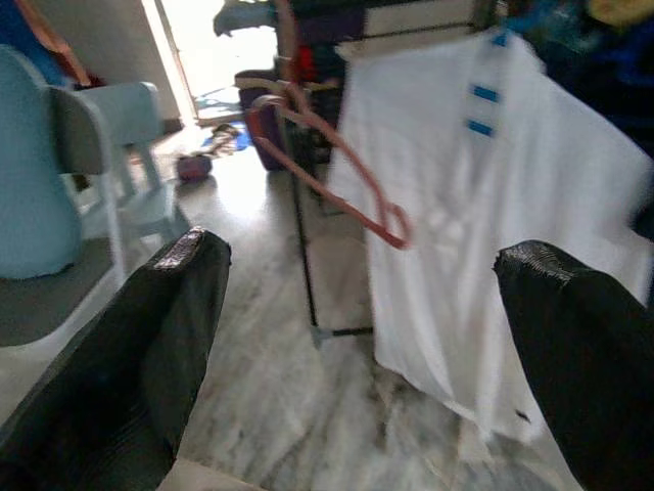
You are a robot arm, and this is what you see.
Input: How much distance separates the camera from the surface at (468, 49) (mm)? Number only.
Output: 444
Input: What depth does the camera see the surface at (90, 271) at (mm)? Number only.
Output: 855
Input: depth of the surface at (404, 223)
I need it in mm. Number only.
Output: 620
